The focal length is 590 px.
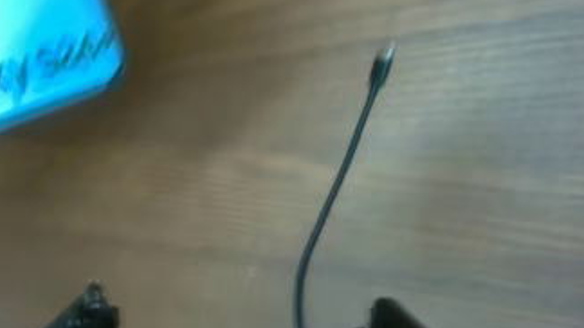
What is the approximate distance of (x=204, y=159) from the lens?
17.49 inches

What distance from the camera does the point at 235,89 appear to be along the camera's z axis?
43.8cm

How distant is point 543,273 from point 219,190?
225 millimetres

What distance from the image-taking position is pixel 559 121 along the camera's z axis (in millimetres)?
380

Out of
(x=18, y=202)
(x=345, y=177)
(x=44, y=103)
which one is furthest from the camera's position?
(x=18, y=202)

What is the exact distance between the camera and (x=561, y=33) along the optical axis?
0.379 meters

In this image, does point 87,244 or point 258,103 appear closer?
point 258,103

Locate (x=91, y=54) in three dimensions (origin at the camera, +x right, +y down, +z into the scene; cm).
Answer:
(-6.2, -3.3, 17.3)

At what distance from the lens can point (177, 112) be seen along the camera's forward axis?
0.450 meters

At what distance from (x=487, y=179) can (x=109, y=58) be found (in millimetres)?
287

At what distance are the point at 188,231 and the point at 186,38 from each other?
0.149 m

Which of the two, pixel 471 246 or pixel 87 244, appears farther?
pixel 87 244

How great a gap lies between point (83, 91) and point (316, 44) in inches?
10.42

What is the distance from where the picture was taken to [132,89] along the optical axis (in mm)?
461

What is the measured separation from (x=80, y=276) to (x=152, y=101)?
0.155 metres

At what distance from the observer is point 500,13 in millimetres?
388

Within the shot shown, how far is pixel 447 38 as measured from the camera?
15.62 inches

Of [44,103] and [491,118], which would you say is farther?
[491,118]

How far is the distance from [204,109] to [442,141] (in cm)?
17.5

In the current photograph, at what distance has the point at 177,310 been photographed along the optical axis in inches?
17.78

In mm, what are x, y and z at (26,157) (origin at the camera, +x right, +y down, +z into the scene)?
(-229, -5, 489)

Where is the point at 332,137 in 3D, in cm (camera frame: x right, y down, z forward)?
(2.8, -1.9, 41.8)

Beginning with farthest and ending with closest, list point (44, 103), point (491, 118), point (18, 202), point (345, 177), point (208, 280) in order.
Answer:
point (18, 202) > point (208, 280) > point (345, 177) > point (491, 118) > point (44, 103)
